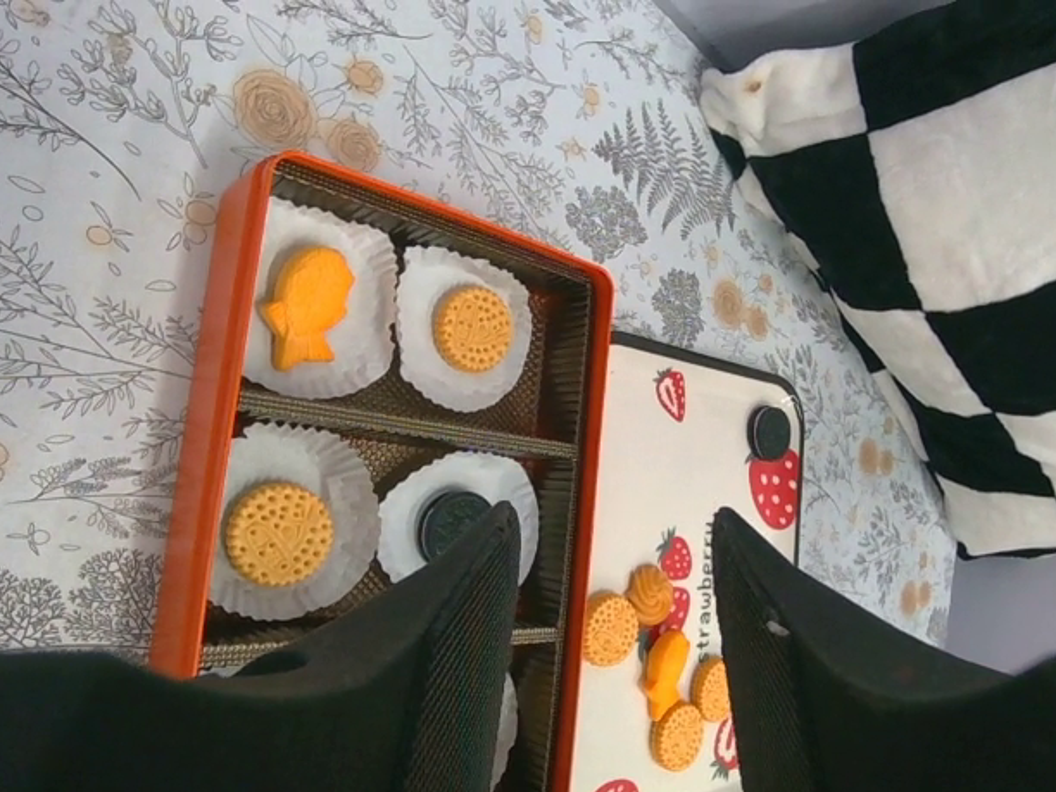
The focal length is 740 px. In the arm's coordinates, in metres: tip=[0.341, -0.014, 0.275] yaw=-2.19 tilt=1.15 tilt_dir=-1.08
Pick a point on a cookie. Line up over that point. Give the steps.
Cookie: at (276, 527)
Where the gripper would land: (220, 495)
Error right in the picture ≈ 0.023 m
Error up in the picture ≈ -0.015 m
Picture right, in the arm's axes = (cos(yaw), sin(yaw)) = (cos(-2.19), sin(-2.19)) = (-0.580, -0.814)
Picture up, in the arm's axes = (-sin(yaw), cos(yaw)) = (0.814, -0.580)
Move = error right × picture right + error up × picture up = 0.023 × (-0.580, -0.814) + (-0.015) × (0.814, -0.580) = (-0.026, -0.010) m
New position = tip + move = (0.341, -0.014) + (-0.026, -0.010) = (0.315, -0.024) m
Length of the move = √((-0.026)² + (-0.010)²) = 0.028 m
Lined up to begin with (within 0.02 m)? 0.028 ≥ 0.02, so no
